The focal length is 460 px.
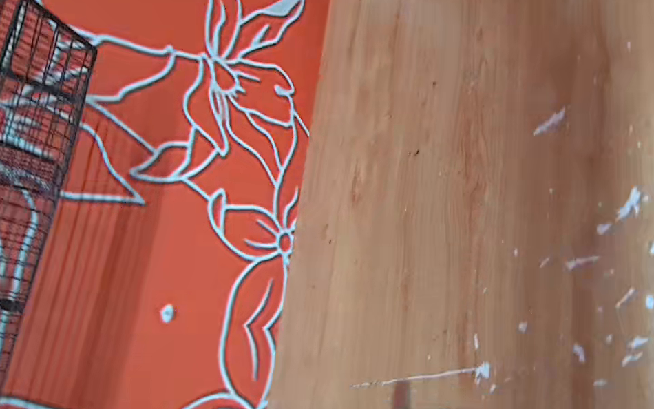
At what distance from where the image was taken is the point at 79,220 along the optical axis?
578mm

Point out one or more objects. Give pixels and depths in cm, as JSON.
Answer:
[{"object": "paint-flecked table", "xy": [485, 134], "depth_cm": 37.7}]

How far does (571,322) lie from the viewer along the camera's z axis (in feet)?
0.859

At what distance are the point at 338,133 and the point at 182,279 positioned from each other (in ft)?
0.862

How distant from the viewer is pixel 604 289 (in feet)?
0.819

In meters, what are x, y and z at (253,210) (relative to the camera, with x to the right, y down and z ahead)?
(-0.096, 0.010, 0.677)

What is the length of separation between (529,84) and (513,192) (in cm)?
8.2

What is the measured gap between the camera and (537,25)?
1.176 feet

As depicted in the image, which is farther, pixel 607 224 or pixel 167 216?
pixel 167 216

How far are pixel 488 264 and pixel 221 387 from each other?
16.37 inches

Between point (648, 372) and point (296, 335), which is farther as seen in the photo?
point (296, 335)

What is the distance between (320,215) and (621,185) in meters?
0.392

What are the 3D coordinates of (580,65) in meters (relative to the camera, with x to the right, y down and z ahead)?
(0.180, -0.091, 0.310)

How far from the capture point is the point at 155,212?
0.618 meters

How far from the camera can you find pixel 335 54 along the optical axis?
0.700 meters

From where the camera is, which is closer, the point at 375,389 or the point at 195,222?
the point at 375,389

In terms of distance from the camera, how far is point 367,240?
49.1 centimetres

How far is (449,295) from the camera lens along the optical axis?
0.362 metres
